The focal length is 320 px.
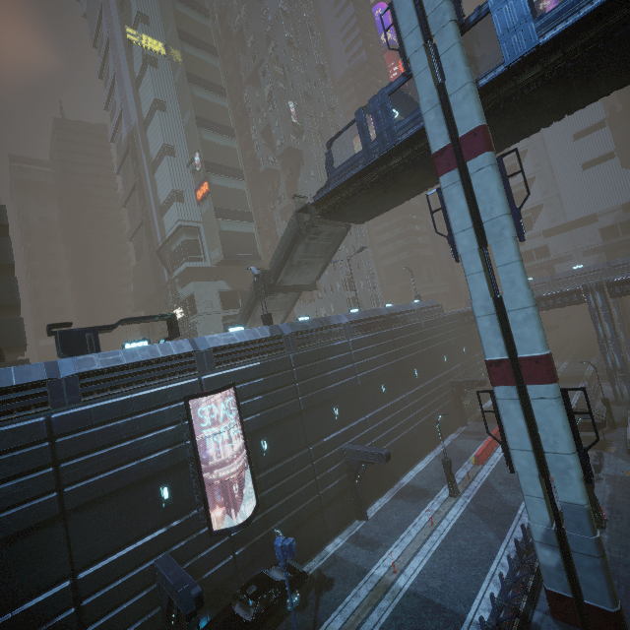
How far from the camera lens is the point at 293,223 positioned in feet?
75.0

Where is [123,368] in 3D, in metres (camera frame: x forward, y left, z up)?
(14.51, 8.82, -2.47)

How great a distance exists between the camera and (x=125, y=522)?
1309cm

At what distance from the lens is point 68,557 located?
462 inches

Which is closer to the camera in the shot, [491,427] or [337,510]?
[337,510]

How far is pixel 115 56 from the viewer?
47625mm

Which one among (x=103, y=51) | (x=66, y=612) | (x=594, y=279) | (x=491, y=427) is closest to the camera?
(x=66, y=612)

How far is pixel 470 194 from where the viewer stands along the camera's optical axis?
12539mm

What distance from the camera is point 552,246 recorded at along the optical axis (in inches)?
2527

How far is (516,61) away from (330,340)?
17711 mm

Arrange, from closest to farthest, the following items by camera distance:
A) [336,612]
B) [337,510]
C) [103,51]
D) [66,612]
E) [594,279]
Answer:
[66,612] < [336,612] < [337,510] < [594,279] < [103,51]

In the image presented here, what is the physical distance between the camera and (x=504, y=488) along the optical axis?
21172 millimetres

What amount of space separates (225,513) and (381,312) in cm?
2052

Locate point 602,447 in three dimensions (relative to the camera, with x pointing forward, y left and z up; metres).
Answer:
(23.55, -21.52, -9.90)

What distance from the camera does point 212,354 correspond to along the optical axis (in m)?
17.3

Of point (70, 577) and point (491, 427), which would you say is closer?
point (70, 577)

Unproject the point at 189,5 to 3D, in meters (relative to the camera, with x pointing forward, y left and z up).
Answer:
(42.12, 16.78, 41.40)

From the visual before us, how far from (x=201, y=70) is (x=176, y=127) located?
877 cm

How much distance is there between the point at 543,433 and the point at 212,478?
14747mm

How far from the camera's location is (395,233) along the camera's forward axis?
2803 inches

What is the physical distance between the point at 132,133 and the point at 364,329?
45625 millimetres

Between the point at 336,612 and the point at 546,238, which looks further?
the point at 546,238

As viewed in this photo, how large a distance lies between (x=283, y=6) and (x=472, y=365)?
63.0 metres
